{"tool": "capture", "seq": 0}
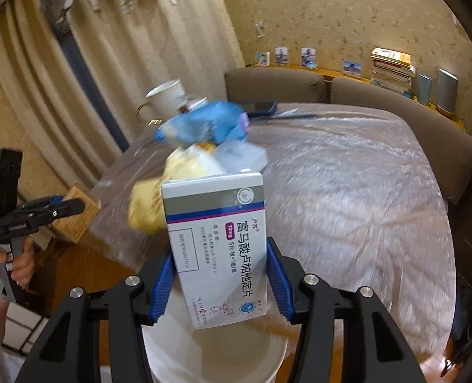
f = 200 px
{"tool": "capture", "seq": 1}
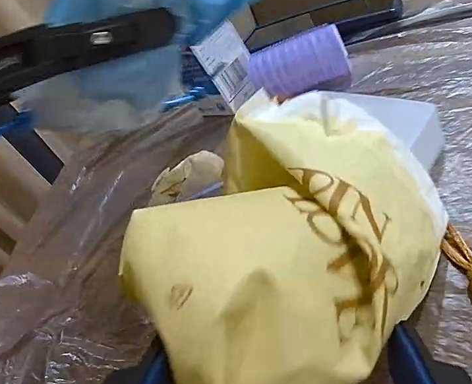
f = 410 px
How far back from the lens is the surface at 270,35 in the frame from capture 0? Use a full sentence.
The surface at 270,35 in the frame from capture 0 appears at a camera distance of 1.206 m.
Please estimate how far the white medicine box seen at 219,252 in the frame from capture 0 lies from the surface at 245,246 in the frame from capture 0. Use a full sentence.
The direct distance between the white medicine box seen at 219,252 in the frame from capture 0 and the surface at 245,246 in the frame from capture 0 works out to 0.014 m.
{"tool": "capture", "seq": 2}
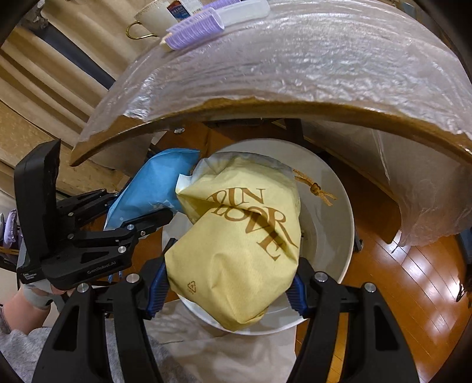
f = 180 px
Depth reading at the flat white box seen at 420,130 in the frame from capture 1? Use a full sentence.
In camera coordinates, the flat white box seen at 420,130 in the frame from capture 1 has a depth of 0.181 m.
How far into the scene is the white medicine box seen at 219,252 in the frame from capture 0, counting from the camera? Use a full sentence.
Looking through the camera, the white medicine box seen at 219,252 in the frame from capture 0 is about 0.097 m away.
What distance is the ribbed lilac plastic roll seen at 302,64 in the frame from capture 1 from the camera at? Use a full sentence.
From where the picture was taken, the ribbed lilac plastic roll seen at 302,64 in the frame from capture 1 is about 0.270 m away.
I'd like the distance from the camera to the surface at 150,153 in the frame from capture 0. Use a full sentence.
The camera sees the surface at 150,153 in the frame from capture 0 at a depth of 0.436 m.
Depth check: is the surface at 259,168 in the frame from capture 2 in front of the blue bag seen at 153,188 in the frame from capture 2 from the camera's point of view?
yes
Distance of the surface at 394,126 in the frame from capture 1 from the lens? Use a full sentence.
Along the camera's viewing axis, the surface at 394,126 in the frame from capture 1 is 0.192 m out.
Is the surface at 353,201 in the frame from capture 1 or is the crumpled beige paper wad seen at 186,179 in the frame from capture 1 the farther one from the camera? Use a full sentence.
In terms of distance to the camera, between the surface at 353,201 in the frame from capture 1 and the crumpled beige paper wad seen at 186,179 in the frame from capture 1 the larger belongs to the crumpled beige paper wad seen at 186,179 in the frame from capture 1.
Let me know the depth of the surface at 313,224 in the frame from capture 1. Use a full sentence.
The camera sees the surface at 313,224 in the frame from capture 1 at a depth of 0.103 m.
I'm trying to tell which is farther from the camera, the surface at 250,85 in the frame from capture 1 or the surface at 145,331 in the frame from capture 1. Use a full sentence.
Between the surface at 250,85 in the frame from capture 1 and the surface at 145,331 in the frame from capture 1, the more distant from the lens is the surface at 250,85 in the frame from capture 1.
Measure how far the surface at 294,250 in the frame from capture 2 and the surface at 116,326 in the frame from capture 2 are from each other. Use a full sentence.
The distance separating the surface at 294,250 in the frame from capture 2 and the surface at 116,326 in the frame from capture 2 is roughly 0.082 m.
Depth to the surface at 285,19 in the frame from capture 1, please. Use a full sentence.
The surface at 285,19 in the frame from capture 1 is at a depth of 0.382 m.
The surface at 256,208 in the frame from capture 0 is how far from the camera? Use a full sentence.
The camera is separated from the surface at 256,208 in the frame from capture 0 by 0.101 m.
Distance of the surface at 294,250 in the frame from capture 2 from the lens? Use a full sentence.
Looking through the camera, the surface at 294,250 in the frame from capture 2 is about 0.080 m away.
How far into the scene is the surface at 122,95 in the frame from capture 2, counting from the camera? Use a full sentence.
In camera coordinates, the surface at 122,95 in the frame from capture 2 has a depth of 0.204 m.
